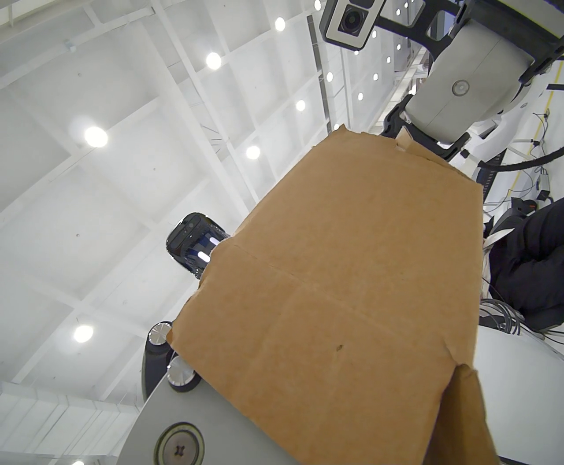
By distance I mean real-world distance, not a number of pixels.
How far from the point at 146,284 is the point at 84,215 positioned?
1.496 metres

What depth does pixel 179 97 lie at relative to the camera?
317.3cm

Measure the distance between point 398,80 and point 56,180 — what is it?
27.094ft

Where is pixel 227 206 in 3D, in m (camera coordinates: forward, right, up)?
(4.256, -0.804, 0.384)

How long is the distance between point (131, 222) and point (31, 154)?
56.33 inches

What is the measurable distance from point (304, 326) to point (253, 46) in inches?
196.10

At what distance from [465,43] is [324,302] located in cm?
14.1

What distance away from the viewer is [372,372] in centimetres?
5.4

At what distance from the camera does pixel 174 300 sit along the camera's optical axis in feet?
13.622

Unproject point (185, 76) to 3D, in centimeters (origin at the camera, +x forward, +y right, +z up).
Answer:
(324.1, -126.2, 234.8)

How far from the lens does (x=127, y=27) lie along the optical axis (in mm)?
2639

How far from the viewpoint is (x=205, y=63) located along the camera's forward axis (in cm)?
337.8

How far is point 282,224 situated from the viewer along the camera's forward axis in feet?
0.274

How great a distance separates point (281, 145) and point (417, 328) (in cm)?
506.8

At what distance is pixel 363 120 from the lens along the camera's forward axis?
5.835m

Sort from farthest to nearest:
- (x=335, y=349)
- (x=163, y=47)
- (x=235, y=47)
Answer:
(x=235, y=47) → (x=163, y=47) → (x=335, y=349)

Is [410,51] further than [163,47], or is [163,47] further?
[410,51]

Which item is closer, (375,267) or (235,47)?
(375,267)

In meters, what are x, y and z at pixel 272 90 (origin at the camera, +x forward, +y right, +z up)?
(4.246, 0.126, 2.790)

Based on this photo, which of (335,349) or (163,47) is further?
(163,47)

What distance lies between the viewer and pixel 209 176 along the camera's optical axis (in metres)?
3.884

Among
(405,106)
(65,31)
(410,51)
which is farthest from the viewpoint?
(410,51)

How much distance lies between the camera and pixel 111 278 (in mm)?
3396
